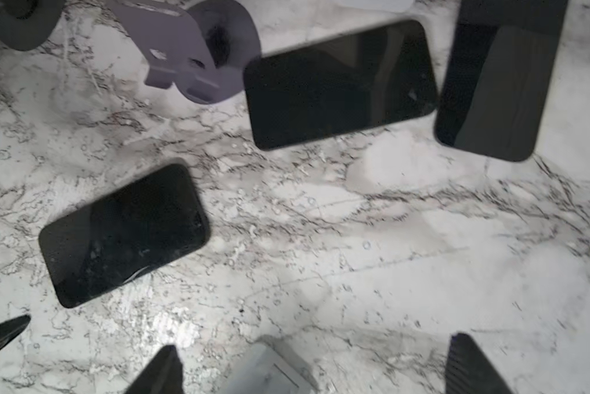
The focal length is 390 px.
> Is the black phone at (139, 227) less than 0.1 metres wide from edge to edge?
Yep.
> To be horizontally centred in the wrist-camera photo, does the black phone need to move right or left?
Right.
